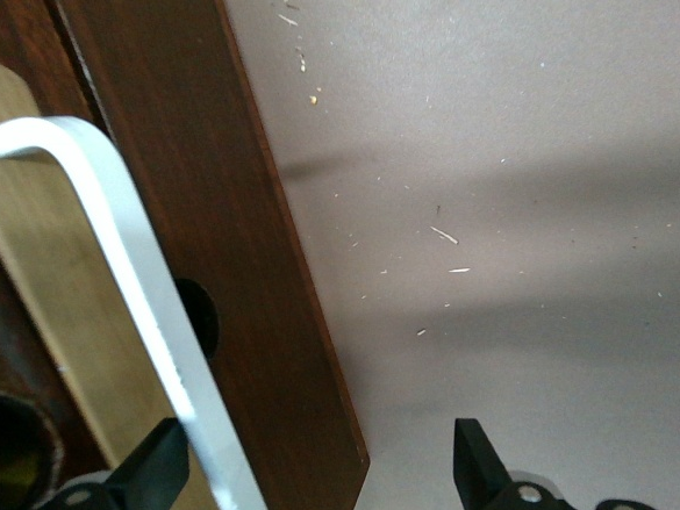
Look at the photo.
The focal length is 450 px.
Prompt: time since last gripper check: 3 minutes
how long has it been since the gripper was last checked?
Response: 3 minutes

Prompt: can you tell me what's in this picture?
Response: a close-up of dark brown wood with a hole in it and a white bent handle, next to a grey surface scattered with small bits of debris, with black gripper fingers at the bottom.

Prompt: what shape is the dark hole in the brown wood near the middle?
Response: it's round.

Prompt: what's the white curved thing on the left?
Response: it looks like a white handle.

Prompt: Find the distance between point (482, 439) and the camera.
Response: 12.9 cm

